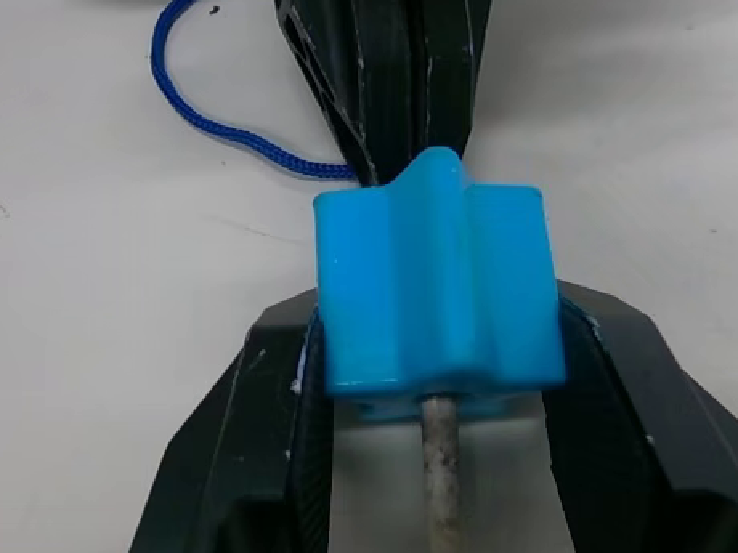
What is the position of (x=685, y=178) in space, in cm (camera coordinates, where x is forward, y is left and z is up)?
(10.9, -5.5, 1.7)

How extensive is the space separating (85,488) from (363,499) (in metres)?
0.042

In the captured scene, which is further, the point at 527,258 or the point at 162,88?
the point at 162,88

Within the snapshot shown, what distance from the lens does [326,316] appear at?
80 mm

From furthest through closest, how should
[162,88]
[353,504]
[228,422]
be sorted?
[162,88], [353,504], [228,422]

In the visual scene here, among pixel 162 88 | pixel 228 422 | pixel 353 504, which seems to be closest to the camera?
pixel 228 422

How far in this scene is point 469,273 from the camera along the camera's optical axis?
0.242 feet

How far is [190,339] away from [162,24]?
0.219ft

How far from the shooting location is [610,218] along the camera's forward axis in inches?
4.19

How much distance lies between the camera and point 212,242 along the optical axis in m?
0.110

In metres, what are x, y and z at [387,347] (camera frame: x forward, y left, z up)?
(0.076, -0.002, -0.008)

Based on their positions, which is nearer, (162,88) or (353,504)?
(353,504)

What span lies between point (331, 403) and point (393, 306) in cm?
1.5

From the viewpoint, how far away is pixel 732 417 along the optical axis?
0.214ft

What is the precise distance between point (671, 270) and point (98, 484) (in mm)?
96

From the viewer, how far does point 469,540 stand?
3.33 inches

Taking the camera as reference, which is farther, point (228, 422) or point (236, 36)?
point (236, 36)

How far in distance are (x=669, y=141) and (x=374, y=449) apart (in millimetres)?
75

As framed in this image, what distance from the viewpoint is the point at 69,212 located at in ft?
0.369

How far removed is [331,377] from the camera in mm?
77

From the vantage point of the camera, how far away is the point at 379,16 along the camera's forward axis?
0.089 meters

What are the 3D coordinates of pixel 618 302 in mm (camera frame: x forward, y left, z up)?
(83, -33, -3)

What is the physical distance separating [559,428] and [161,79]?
9.6 centimetres
